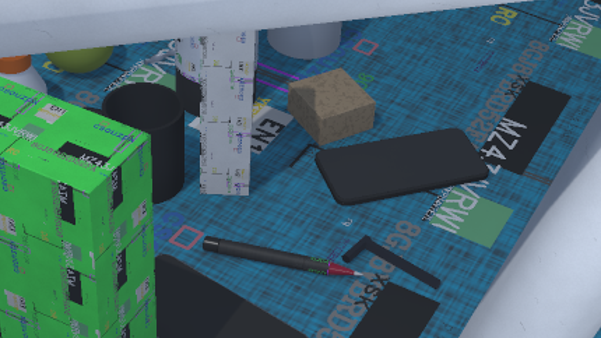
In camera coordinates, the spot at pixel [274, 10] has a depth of 421 millimeters.
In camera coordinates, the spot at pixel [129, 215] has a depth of 765 millimeters.
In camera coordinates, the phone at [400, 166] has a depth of 1069 millimeters.
